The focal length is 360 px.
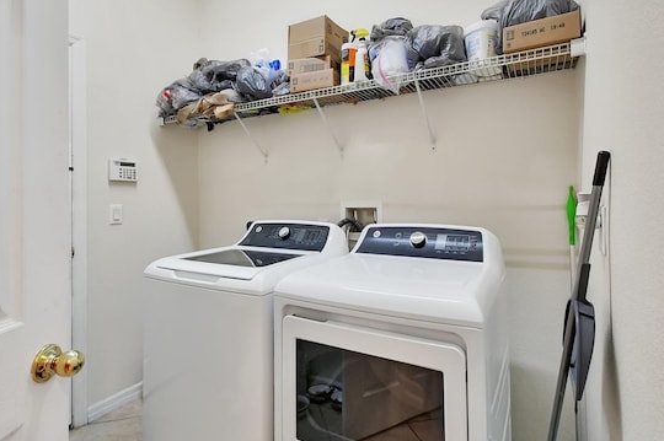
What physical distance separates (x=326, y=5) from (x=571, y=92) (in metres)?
1.53

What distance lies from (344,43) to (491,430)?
188cm

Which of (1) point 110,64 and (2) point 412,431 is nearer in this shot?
(2) point 412,431

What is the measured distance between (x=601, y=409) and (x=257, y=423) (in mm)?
1064

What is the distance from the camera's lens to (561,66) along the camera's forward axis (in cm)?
154

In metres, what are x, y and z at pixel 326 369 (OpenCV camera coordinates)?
(-0.02, 0.48, 1.16)

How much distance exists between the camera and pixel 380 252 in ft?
5.40

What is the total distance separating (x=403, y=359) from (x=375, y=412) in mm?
246

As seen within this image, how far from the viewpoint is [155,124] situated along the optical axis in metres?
2.56

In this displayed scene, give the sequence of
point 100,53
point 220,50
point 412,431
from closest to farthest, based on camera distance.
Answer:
point 412,431 → point 100,53 → point 220,50

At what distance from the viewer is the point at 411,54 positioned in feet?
5.35

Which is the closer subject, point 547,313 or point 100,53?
point 547,313

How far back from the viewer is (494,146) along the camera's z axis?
175 cm

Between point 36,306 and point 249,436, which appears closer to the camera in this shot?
point 36,306

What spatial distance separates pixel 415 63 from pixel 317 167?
2.95 ft

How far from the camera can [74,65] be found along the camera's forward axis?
6.93ft

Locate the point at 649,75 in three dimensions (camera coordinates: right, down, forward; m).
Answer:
(0.55, -0.25, 0.59)

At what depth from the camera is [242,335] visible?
1240mm

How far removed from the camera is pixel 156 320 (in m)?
1.49

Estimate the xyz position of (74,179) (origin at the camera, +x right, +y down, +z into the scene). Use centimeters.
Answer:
(-145, -23, 210)

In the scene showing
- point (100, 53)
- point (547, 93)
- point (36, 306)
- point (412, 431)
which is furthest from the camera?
point (100, 53)

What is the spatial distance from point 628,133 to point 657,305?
38 centimetres

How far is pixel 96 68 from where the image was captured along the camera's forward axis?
7.31ft
